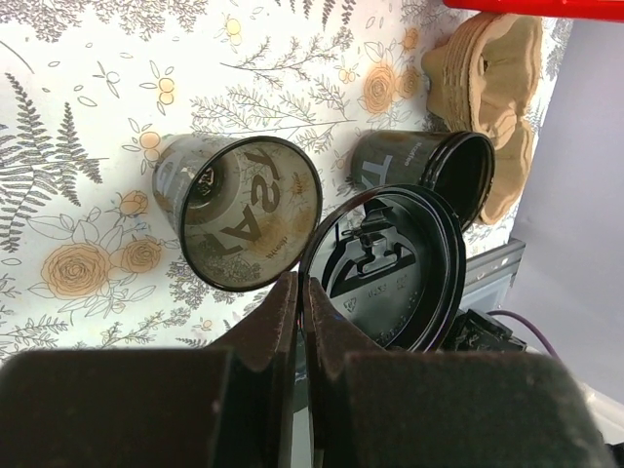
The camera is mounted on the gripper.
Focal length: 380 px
**Question:** is the surface at (223, 341) further away than 20 cm from cam
(yes/no)
**Answer:** No.

**Question:** is the surface at (35, 315) further away than 10 cm from cam
(yes/no)
**Answer:** Yes.

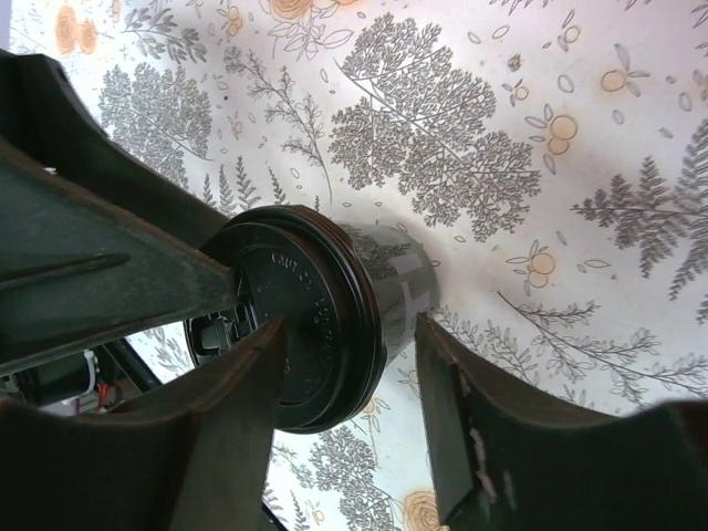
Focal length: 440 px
**Question:** is the surface at (659, 40) further away than 7 cm from cam
(yes/no)
**Answer:** Yes.

**Question:** is the surface at (227, 429) further away than 20 cm from cam
(yes/no)
**Answer:** No.

